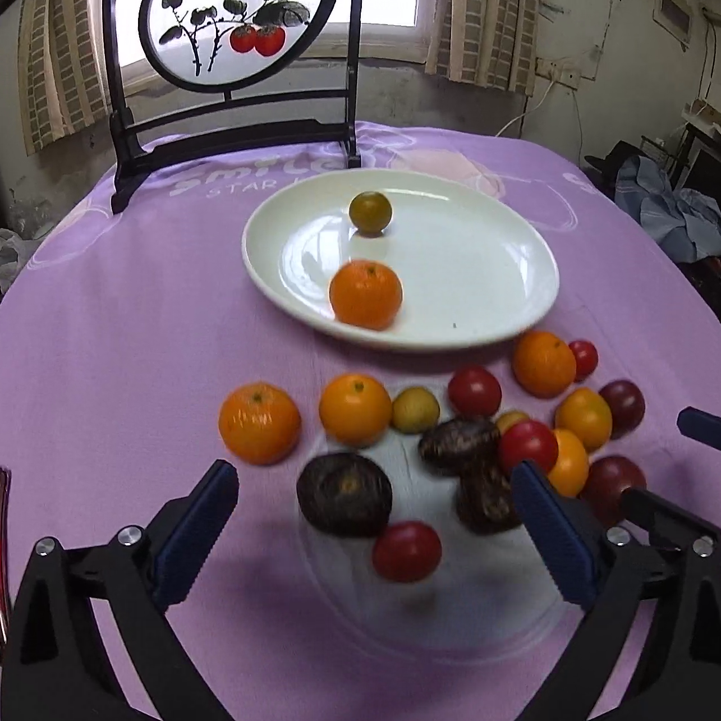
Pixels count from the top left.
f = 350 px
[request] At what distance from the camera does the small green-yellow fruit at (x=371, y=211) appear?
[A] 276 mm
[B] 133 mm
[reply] [A] 276 mm
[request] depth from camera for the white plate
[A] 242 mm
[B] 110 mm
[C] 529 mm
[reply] [A] 242 mm
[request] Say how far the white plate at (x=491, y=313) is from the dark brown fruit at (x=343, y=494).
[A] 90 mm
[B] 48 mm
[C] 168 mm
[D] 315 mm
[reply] [C] 168 mm
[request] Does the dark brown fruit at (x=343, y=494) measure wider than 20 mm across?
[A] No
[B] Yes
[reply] [B] Yes
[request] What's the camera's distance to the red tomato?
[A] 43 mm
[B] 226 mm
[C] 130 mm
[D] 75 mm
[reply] [C] 130 mm
